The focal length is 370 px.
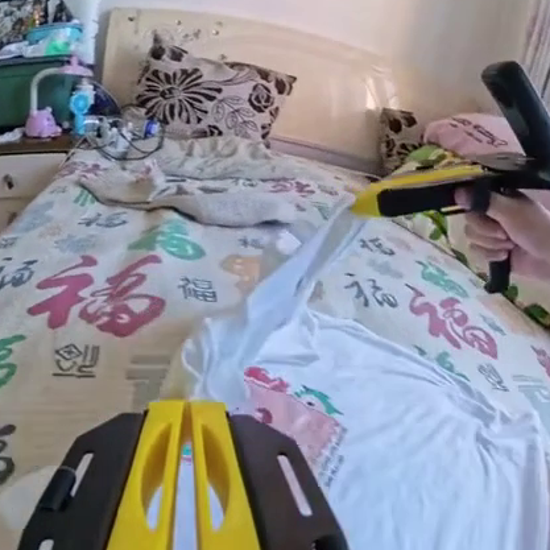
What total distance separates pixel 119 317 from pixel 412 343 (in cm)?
46.1

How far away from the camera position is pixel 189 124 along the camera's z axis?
53.86 inches

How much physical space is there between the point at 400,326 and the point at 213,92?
3.811ft

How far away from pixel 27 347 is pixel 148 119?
117.8 cm

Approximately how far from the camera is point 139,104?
1.345m

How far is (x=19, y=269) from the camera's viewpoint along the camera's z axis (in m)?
0.524

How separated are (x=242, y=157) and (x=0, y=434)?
3.689 feet

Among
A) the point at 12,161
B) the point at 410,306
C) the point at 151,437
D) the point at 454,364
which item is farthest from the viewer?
the point at 12,161

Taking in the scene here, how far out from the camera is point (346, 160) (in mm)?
1857

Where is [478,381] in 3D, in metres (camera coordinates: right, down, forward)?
(0.345, 0.150, 0.564)

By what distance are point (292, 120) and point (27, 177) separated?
1.177 meters

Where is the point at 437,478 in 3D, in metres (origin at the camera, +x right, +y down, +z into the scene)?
(0.199, 0.213, 0.368)

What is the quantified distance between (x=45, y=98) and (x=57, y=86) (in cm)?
6.6

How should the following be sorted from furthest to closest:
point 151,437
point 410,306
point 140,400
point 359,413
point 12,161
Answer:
point 12,161 → point 410,306 → point 359,413 → point 140,400 → point 151,437

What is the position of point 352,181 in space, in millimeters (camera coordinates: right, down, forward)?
(316, -381, 1516)

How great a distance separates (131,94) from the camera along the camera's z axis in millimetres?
1434

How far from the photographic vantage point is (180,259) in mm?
637

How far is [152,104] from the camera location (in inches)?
52.55

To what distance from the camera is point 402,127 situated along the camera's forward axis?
171.8 cm

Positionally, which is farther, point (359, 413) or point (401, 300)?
point (401, 300)

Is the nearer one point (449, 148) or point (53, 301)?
point (53, 301)

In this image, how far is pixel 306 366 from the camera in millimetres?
474

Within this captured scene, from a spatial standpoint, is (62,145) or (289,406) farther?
(62,145)
